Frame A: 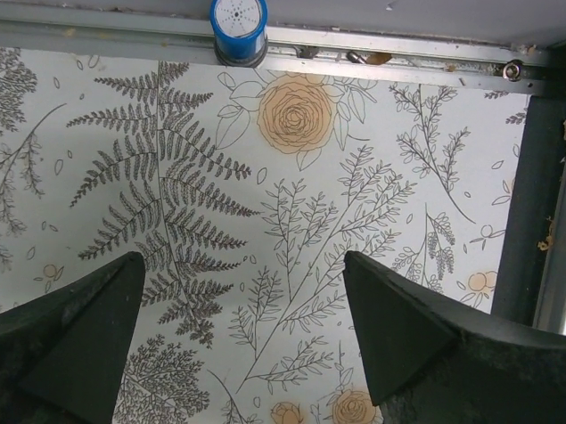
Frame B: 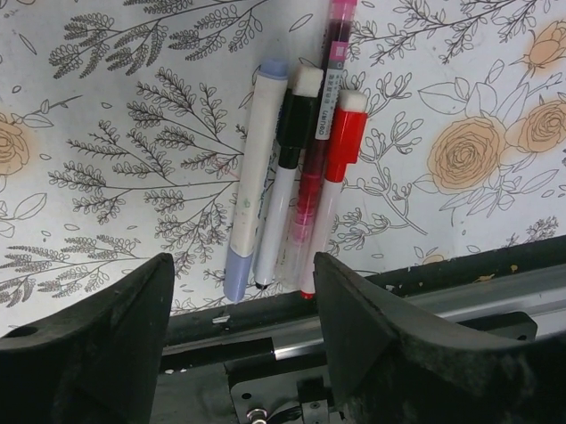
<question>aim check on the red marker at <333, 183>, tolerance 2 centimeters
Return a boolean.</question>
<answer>false</answer>
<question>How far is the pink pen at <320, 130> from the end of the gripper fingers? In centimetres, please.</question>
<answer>6.8</answer>
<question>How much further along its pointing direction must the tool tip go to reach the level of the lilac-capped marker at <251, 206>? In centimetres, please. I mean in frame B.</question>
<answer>3.8</answer>
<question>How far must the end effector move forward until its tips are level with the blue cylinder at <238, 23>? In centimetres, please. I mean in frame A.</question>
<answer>10.4</answer>
